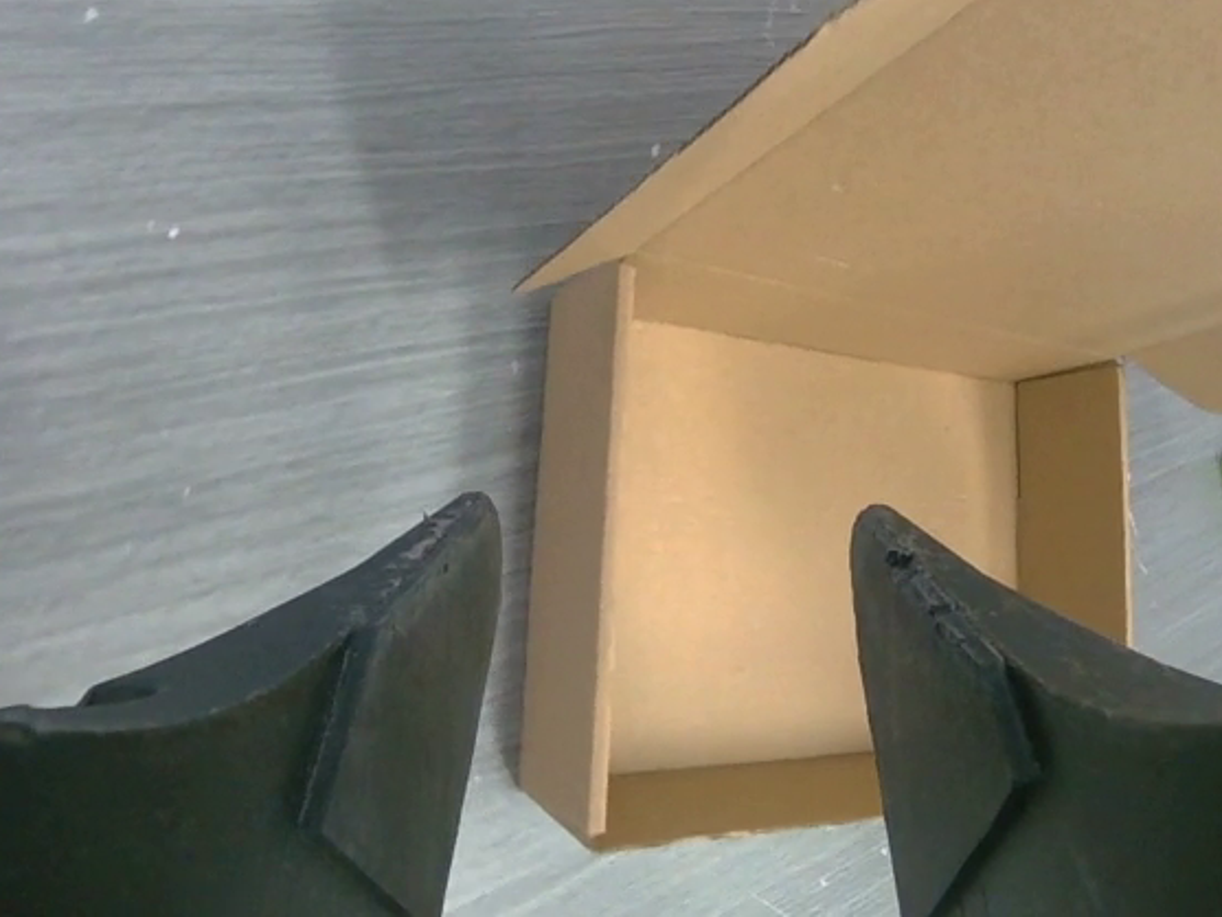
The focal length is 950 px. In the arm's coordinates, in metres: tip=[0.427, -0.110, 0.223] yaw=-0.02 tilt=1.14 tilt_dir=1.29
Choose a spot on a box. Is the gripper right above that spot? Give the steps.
Box: pixel (1201, 139)
Going straight down, the gripper lands at: (385, 549)
Gap right in the image ≈ 0.142 m
Gap up in the image ≈ 0.095 m
Image right, in the arm's axes = (cos(yaw), sin(yaw)) = (cos(-0.02), sin(-0.02)) = (1.000, -0.020)
Image up, in the arm's axes = (-sin(yaw), cos(yaw)) = (0.020, 1.000)
Move = gap right · image right + gap up · image up = 0.142 · (1.000, -0.020) + 0.095 · (0.020, 1.000) = (0.144, 0.092) m
Goal = tip + move = (0.427, -0.110) + (0.144, 0.092) = (0.571, -0.018) m
Length of the move = √(0.144² + 0.092²) = 0.171 m
Lined up (within 0.02 m)? 0.171 ≥ 0.02, so no
